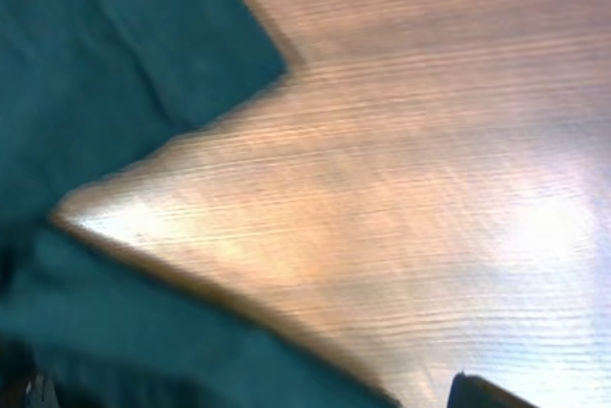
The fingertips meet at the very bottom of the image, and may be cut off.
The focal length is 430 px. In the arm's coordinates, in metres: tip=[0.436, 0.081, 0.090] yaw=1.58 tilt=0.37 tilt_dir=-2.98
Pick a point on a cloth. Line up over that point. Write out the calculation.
Cloth: at (8, 97)
Spot straight below the gripper: (265, 299)
Error right in the image ≈ -0.120 m
Error up in the image ≈ 0.093 m
Image right, in the arm's axes = (cos(yaw), sin(yaw)) = (cos(1.58), sin(1.58)) = (-0.009, 1.000)
Image up, in the arm's axes = (-sin(yaw), cos(yaw)) = (-1.000, -0.009)
Move = error right * image right + error up * image up = -0.120 * (-0.009, 1.000) + 0.093 * (-1.000, -0.009) = (-0.092, -0.121) m
Goal = tip + move = (0.436, 0.081) + (-0.092, -0.121) = (0.344, -0.040) m
Length of the move = sqrt((-0.092)^2 + (-0.121)^2) = 0.152 m
Already lined up (within 0.02 m)? 0.152 >= 0.02, so no
